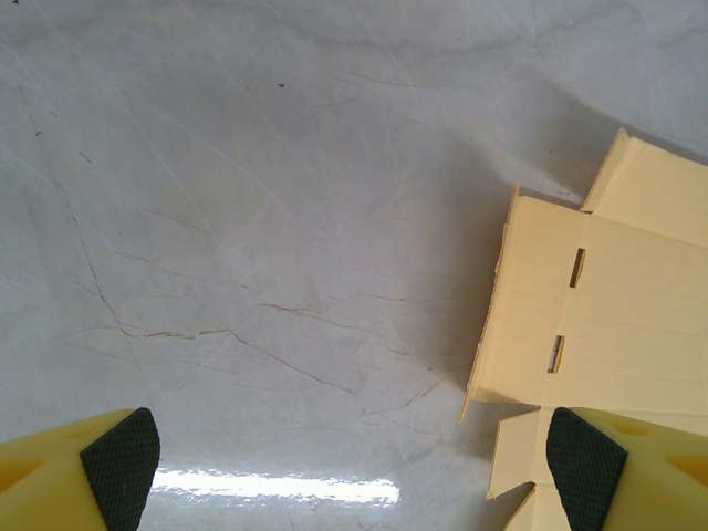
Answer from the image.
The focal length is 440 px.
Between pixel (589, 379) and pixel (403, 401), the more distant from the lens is pixel (589, 379).
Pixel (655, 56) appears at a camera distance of 23 cm.
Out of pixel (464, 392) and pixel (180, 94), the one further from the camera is pixel (464, 392).
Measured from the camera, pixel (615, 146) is 22 cm away.
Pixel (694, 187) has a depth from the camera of 24 cm.
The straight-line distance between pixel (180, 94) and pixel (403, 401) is 15 cm.
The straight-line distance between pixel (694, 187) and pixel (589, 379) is 12 cm.
